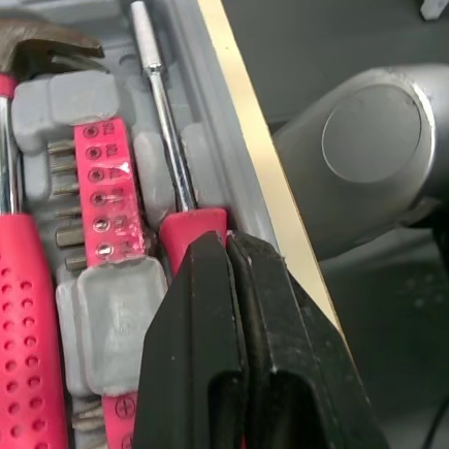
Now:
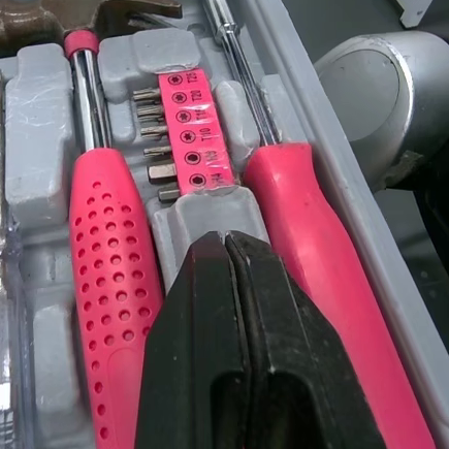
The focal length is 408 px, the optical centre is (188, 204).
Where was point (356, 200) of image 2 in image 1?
hidden
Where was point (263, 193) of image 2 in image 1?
[173, 262]
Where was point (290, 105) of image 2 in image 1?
[212, 158]
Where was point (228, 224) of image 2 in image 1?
[133, 300]
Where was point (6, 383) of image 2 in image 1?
out of view
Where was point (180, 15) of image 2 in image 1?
[101, 55]
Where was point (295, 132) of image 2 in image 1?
[212, 192]
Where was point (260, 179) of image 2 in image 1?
[171, 247]
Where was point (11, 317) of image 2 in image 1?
out of view
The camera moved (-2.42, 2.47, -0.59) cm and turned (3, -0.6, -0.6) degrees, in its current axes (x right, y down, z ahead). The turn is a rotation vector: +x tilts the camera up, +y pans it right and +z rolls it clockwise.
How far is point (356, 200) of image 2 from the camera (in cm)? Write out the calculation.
In image 1: hidden, so can't triangulate
Depth ~ 11.2 cm
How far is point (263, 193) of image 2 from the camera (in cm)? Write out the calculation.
In image 1: (173, 262)
Lens distortion: small
Corrected for the turn = (173, 262) rotated by (-3, 0.6, 0.6) degrees = (176, 284)
Shift in y = 284 - 193 = 91 px
Pixels from centre = 284 - 204 = 80 px
Depth = (focal length * move down - pixels from centre * move ahead) / shift = (408 * 2.47 - 80 * (-0.59)) / 91 = (1007.76 - (-47.2)) / 91 = 1054.96 / 91 = 11.6 cm
